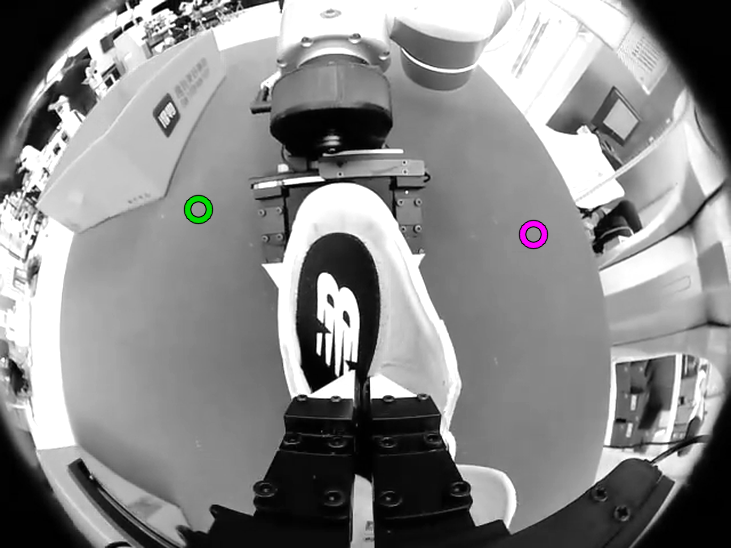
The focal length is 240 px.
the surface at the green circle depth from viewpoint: 22.9 centimeters.
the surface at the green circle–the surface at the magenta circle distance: 42.0 centimeters.
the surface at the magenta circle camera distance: 25.6 centimeters.
